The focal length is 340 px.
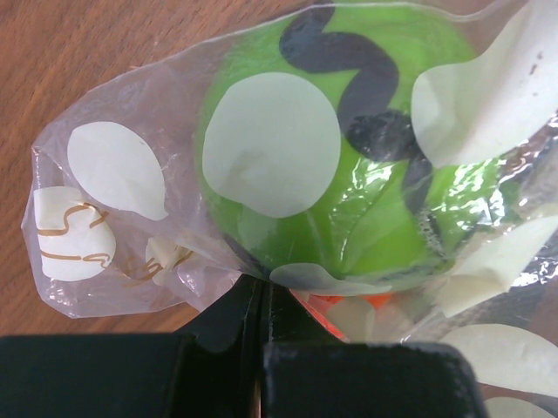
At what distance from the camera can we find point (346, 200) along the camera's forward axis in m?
0.092

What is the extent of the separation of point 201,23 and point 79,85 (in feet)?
0.187

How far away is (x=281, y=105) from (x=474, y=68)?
0.178 ft

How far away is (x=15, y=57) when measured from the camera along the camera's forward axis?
13.2 cm

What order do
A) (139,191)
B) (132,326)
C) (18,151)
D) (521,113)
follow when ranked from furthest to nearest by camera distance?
(132,326) → (18,151) → (139,191) → (521,113)

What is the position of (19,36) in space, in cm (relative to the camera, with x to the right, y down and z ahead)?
(-10.1, -6.7, 12.8)

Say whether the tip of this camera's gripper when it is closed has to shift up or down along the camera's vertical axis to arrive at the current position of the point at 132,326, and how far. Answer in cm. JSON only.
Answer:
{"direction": "down", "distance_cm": 4.5}

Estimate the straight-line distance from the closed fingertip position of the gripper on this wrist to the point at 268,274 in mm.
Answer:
42

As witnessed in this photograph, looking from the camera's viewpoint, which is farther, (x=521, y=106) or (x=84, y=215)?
(x=84, y=215)

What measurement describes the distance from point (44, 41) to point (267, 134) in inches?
4.05

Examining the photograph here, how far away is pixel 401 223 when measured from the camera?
0.298ft

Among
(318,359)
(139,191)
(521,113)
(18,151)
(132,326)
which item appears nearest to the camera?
(318,359)

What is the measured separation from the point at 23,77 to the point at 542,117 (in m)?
0.182

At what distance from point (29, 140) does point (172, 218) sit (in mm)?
84

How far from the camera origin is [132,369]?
3.1cm

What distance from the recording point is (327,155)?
92mm

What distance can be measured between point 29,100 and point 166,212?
81mm

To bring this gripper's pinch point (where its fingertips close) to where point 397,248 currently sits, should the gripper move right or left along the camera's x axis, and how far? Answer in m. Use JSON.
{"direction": "right", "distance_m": 0.039}

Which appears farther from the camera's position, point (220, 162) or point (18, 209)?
point (18, 209)

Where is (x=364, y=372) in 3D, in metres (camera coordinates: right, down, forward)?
(0.007, 0.015, 0.031)

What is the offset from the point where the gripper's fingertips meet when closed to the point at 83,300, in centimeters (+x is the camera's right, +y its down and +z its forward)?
(-8.1, 1.5, 0.0)

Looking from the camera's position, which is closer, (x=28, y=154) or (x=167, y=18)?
(x=167, y=18)

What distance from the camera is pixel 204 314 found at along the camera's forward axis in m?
0.087

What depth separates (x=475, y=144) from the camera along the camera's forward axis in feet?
0.295

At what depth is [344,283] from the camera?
3.92 inches

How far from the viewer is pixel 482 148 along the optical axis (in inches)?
3.54

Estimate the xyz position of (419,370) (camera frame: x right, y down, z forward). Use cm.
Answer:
(1.2, 1.5, 3.1)
